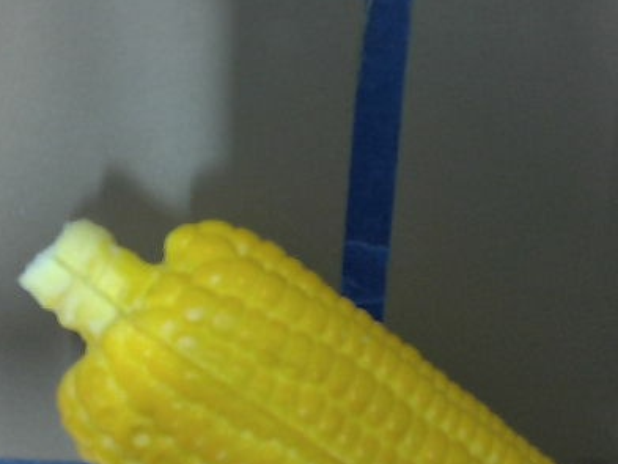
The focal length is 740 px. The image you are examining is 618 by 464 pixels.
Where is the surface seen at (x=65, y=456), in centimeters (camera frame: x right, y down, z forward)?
(-6.0, 5.6, 18.9)

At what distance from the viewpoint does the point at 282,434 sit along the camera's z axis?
132 millimetres

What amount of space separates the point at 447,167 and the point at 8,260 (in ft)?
0.347

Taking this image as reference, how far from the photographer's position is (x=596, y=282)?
6.97 inches

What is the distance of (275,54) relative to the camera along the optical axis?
6.51 inches

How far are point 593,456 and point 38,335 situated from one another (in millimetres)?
143

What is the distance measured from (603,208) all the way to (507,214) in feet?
0.076

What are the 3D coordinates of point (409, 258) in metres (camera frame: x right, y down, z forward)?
(0.024, 0.006, 0.176)

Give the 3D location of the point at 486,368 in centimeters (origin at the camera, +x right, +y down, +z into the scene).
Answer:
(4.4, 3.4, 18.3)

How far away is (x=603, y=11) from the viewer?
16.1cm

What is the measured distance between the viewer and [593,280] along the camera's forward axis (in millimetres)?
177

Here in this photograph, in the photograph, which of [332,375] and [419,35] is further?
[419,35]

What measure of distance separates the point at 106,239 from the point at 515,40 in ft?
0.324

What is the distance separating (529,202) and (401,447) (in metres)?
0.069

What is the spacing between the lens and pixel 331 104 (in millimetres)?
168

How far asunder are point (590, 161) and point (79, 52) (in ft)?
0.394

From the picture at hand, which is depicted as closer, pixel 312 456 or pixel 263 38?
pixel 312 456

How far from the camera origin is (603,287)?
0.177m

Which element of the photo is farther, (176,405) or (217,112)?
(217,112)

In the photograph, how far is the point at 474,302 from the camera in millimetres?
179

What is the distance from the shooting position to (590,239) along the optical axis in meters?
0.174
